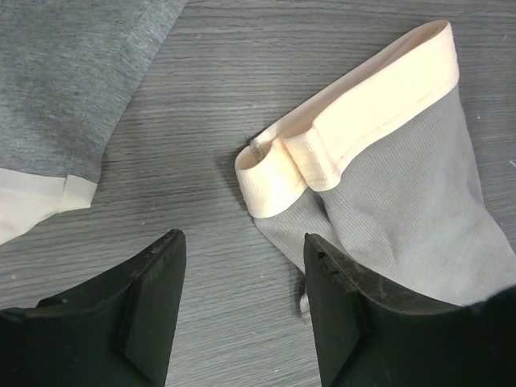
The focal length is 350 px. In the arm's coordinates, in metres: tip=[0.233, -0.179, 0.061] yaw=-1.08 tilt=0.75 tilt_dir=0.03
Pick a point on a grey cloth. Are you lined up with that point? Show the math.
Grey cloth: pixel (27, 68)
Going straight down, the gripper lands at: (211, 210)
Error right in the image ≈ -0.080 m
Error up in the image ≈ 0.070 m
Image right, in the arm's axes = (cos(yaw), sin(yaw)) = (cos(-1.08), sin(-1.08)) = (0.471, -0.882)
Image up, in the arm's axes = (-sin(yaw), cos(yaw)) = (0.882, 0.471)
Move = error right × image right + error up × image up = -0.080 × (0.471, -0.882) + 0.070 × (0.882, 0.471) = (0.024, 0.104) m
Goal = tip + move = (0.233, -0.179) + (0.024, 0.104) = (0.257, -0.075) m
Length of the move = √(0.024² + 0.104²) = 0.107 m
Lined up (within 0.02 m)? 0.107 ≥ 0.02, so no
